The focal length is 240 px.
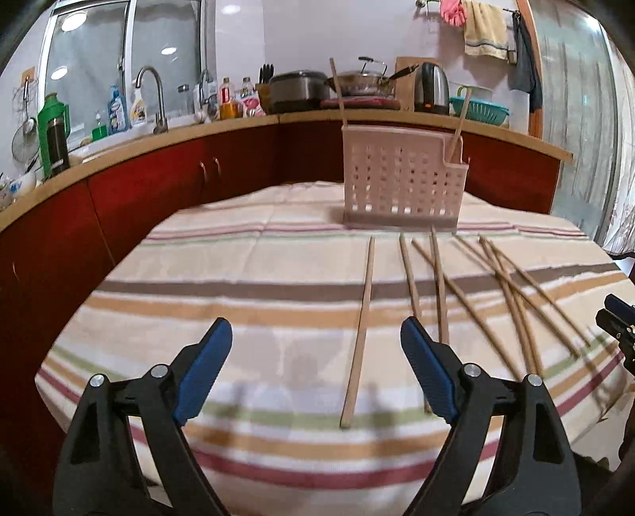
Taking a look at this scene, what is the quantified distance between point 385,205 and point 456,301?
0.564ft

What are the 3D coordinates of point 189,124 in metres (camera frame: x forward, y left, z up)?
(1.061, 0.704, 0.727)

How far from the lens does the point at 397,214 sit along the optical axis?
336 mm

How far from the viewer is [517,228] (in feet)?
1.116

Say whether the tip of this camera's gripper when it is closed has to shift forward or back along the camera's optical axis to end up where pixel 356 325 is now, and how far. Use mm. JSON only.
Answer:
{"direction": "forward", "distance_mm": 73}

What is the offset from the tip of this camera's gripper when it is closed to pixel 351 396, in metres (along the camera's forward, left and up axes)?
(0.017, -0.023, -0.061)

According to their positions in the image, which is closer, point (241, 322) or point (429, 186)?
point (241, 322)

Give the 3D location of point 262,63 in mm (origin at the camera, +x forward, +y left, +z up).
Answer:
(1323, 400, 1397)

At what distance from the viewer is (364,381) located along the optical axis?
0.158 m

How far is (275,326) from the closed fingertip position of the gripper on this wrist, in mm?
89

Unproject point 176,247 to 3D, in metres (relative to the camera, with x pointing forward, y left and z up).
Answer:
(0.337, 0.220, 0.014)

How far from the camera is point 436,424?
0.120 meters

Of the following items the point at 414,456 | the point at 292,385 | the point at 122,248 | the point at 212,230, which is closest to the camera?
the point at 414,456

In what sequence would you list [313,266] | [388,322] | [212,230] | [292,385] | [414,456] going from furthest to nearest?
1. [212,230]
2. [313,266]
3. [388,322]
4. [292,385]
5. [414,456]

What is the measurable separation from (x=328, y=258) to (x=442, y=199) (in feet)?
0.619

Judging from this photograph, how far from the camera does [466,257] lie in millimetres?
280

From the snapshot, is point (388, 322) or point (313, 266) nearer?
point (388, 322)

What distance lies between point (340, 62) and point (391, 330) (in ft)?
5.048

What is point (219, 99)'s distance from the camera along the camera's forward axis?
3.423 ft

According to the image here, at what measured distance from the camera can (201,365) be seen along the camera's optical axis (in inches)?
3.13

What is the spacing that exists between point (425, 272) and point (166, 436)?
0.273m

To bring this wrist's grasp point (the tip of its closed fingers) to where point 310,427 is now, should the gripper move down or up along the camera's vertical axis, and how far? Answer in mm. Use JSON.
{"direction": "down", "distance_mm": 75}

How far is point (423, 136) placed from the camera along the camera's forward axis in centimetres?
26.6

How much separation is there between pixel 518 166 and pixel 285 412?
857 millimetres

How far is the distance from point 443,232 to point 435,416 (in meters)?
0.279

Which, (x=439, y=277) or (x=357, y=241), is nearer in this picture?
(x=439, y=277)

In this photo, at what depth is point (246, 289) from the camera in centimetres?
25.1
